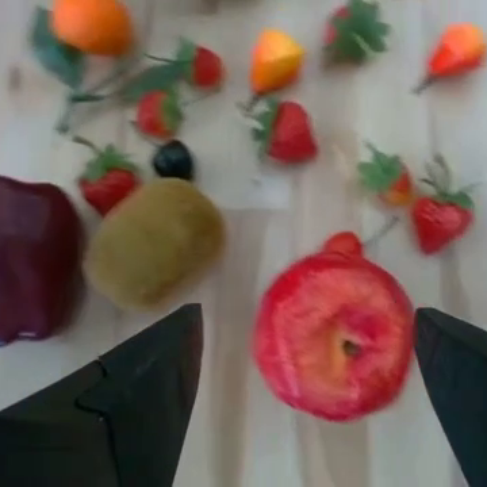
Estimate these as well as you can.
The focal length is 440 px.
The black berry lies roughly 16.3 centimeters from the fingertips.
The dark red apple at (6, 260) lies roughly 15.7 centimeters from the fingertips.
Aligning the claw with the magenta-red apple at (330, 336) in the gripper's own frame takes 1.5 centimeters right and 4.2 centimeters down.
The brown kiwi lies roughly 11.6 centimeters from the fingertips.
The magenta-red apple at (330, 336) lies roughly 7.8 centimeters from the fingertips.
